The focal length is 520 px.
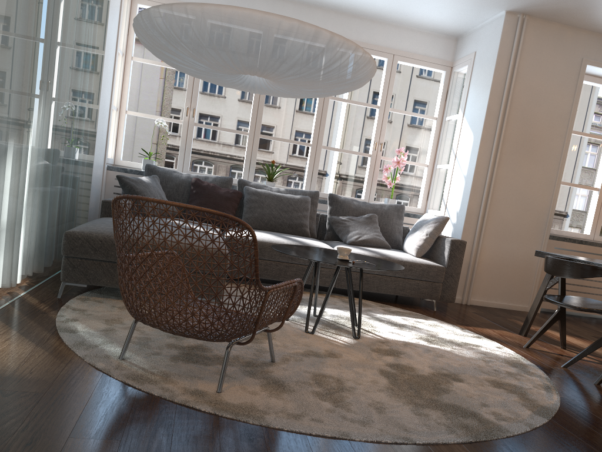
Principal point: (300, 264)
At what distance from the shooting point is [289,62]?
273cm

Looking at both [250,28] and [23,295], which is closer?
[250,28]

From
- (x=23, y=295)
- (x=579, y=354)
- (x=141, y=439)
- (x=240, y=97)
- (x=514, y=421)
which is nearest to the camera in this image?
(x=141, y=439)

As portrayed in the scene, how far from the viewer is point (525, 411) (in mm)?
2348

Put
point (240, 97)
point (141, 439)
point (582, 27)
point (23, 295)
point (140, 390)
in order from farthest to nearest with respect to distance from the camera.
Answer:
point (240, 97) → point (582, 27) → point (23, 295) → point (140, 390) → point (141, 439)

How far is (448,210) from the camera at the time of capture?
545 centimetres

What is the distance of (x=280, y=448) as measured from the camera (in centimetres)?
168

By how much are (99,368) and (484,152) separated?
165 inches

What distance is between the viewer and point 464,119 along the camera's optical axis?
536cm

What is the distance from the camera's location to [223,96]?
193ft

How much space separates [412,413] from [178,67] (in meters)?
2.43

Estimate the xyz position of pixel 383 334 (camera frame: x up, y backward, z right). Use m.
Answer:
(-0.45, -3.38, 0.54)

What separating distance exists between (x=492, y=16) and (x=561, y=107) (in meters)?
1.11

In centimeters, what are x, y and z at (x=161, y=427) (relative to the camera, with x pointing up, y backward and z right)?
(-53, -170, -46)

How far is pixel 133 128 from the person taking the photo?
5898 cm

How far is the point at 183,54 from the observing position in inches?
114

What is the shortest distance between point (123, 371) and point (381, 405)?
41.9 inches

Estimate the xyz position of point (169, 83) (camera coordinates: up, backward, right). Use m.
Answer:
(20.27, -58.19, -14.71)

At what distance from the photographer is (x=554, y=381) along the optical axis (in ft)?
9.69

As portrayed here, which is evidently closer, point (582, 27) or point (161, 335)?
point (161, 335)

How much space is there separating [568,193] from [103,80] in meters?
51.1

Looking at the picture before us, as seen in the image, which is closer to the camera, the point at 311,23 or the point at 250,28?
the point at 250,28

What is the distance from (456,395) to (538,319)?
9.91 ft
